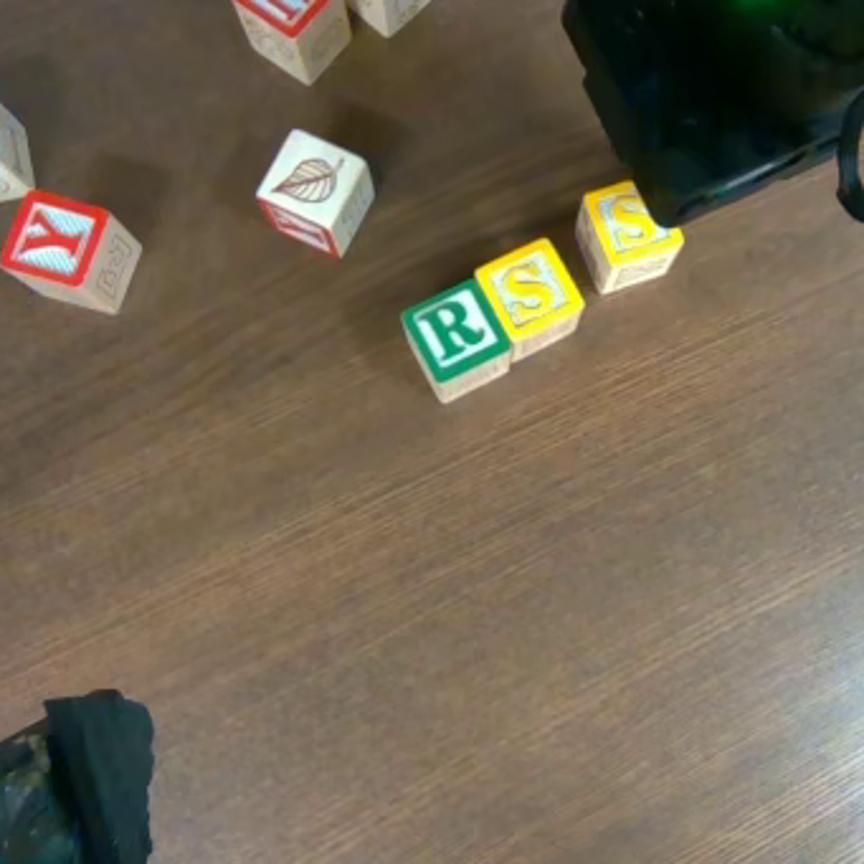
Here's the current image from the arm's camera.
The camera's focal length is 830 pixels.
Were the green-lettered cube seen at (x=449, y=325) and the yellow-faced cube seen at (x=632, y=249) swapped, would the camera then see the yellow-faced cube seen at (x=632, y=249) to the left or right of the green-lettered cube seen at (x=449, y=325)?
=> left
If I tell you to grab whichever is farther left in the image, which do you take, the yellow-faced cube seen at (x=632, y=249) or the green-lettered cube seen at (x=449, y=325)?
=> the green-lettered cube
